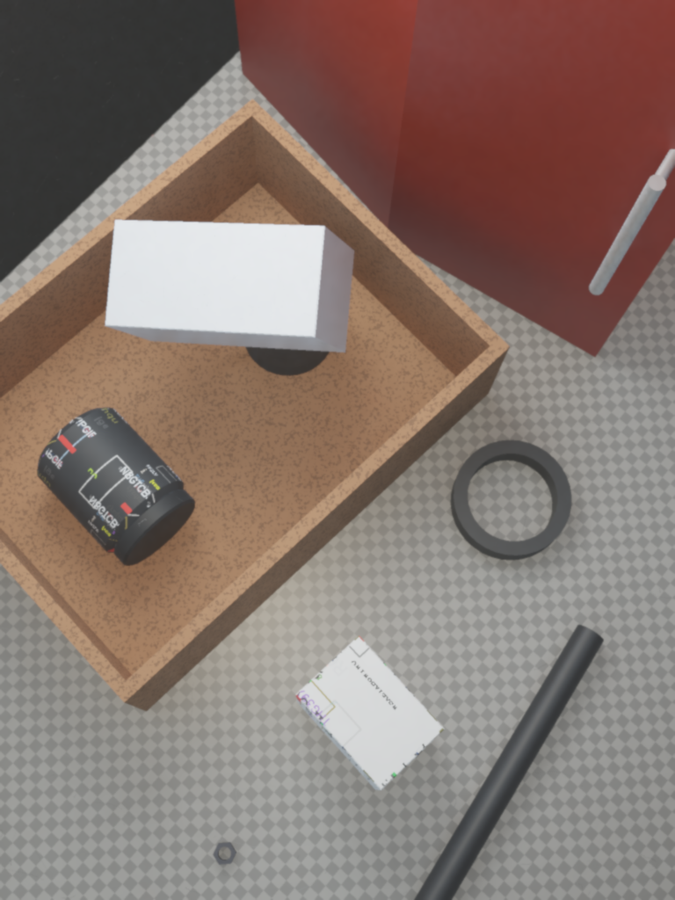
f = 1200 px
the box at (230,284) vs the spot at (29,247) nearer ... box at (230,284)
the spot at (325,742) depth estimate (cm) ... 98
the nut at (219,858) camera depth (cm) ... 95
